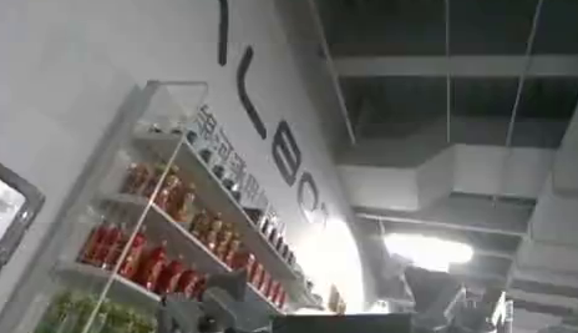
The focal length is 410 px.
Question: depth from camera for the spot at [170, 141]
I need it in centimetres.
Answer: Estimated at 187.2 cm.

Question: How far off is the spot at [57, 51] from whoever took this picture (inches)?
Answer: About 66.2 in.

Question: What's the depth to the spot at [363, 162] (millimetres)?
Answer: Roughly 4958 mm.

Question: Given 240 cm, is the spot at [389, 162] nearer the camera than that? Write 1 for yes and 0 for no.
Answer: 0

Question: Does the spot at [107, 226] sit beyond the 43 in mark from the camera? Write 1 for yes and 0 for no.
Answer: 1

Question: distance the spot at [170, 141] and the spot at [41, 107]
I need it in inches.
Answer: roughly 19.5 in

